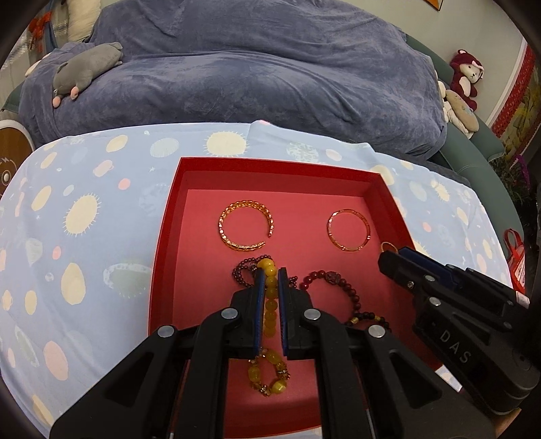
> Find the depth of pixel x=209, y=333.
~0.066 m.
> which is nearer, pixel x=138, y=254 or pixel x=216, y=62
Pixel x=138, y=254.
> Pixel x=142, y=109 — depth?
~0.566 m.
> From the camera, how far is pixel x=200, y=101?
~0.604 m.
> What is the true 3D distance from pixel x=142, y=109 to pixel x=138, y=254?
~0.668 m.
